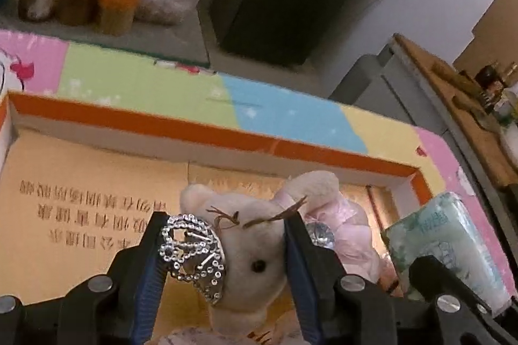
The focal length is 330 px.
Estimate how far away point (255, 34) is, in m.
1.813
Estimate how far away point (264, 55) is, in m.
1.947
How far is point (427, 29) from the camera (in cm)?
136.5
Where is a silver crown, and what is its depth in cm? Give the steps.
Pixel: (191, 248)
Opposite edges: (161, 229), (223, 274)
Size in the image = √((223 − 161)² + (274 − 229)²) = 77 px
Physical size ≈ 2.4 cm
Distance from the camera = focal length × physical size ÷ size in the image = 330 × 2.4 ÷ 77 = 10.3 cm
